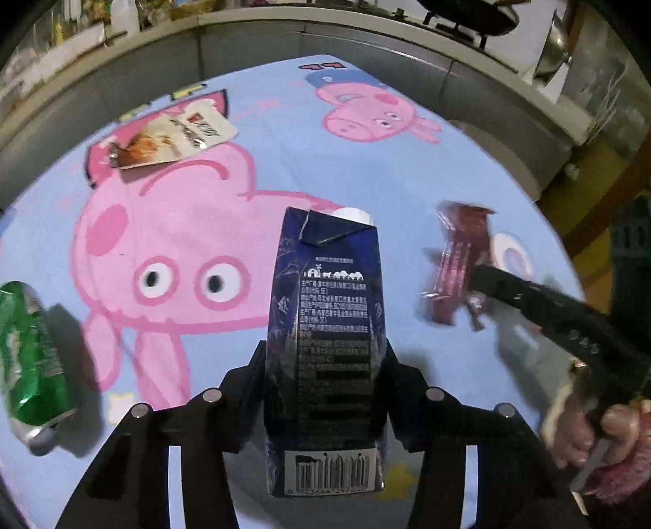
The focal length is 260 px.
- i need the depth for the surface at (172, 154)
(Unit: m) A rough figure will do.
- About 0.19 m
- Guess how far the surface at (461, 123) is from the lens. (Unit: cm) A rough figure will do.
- About 36 cm
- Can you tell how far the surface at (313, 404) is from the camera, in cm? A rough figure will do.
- About 8 cm
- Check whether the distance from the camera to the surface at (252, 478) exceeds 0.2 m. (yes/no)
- No
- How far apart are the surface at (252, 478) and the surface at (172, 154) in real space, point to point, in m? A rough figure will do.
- About 0.26 m
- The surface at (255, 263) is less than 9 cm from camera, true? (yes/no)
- No
